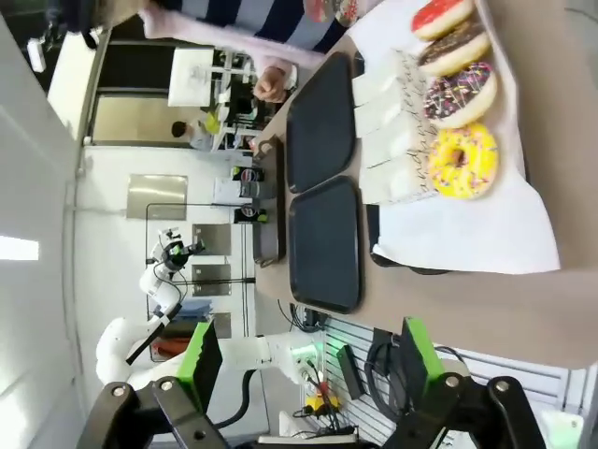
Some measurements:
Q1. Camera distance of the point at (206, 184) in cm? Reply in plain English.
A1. The distance from the camera to the point at (206, 184) comes out to 389.8cm.

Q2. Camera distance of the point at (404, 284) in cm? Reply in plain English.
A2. The distance from the camera to the point at (404, 284) comes out to 48.3cm.

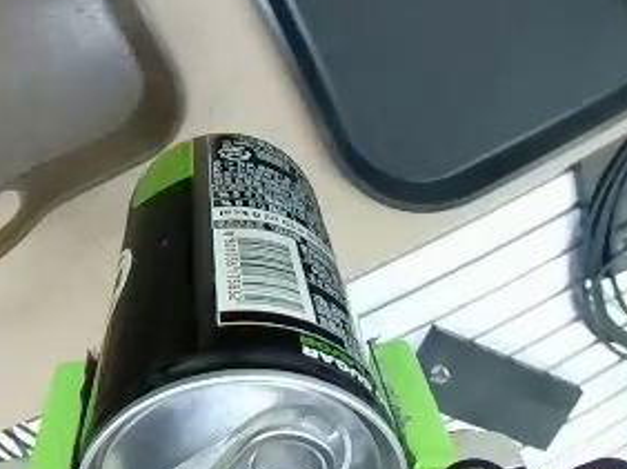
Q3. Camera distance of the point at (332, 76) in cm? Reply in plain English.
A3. The distance from the camera to the point at (332, 76) comes out to 39.9cm.

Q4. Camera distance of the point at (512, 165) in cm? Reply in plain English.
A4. The distance from the camera to the point at (512, 165) comes out to 42.5cm.

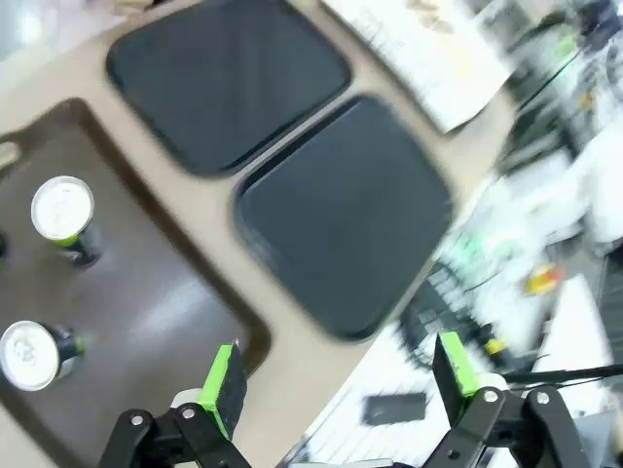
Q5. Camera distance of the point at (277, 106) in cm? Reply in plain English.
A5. The distance from the camera to the point at (277, 106) comes out to 47.3cm.

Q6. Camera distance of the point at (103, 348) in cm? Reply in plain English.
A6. The distance from the camera to the point at (103, 348) comes out to 31.2cm.

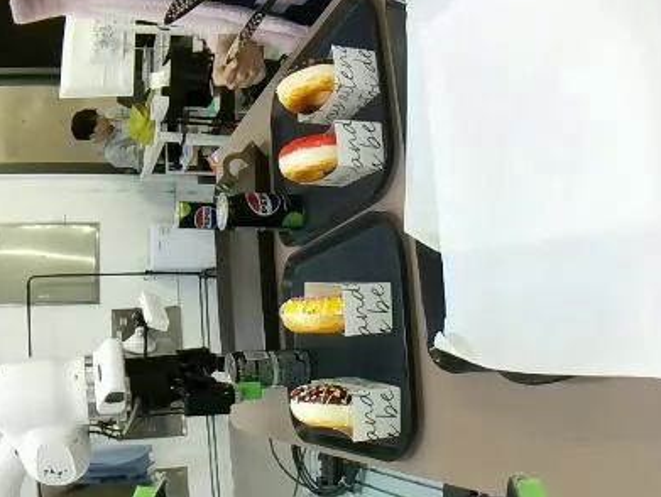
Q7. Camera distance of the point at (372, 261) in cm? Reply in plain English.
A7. The distance from the camera to the point at (372, 261) comes out to 66.5cm.

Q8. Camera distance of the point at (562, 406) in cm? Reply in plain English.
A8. The distance from the camera to the point at (562, 406) comes out to 40.7cm.

